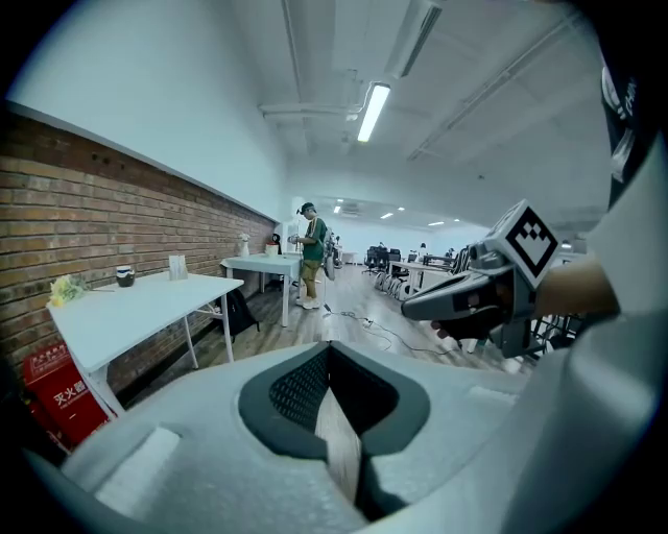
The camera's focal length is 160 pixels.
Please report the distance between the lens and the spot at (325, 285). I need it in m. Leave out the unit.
3.70
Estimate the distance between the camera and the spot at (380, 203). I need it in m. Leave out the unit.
3.52
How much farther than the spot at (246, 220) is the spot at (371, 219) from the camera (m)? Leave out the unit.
2.82
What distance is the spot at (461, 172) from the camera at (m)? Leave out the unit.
3.28
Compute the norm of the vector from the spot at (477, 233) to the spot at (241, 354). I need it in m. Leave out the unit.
6.68
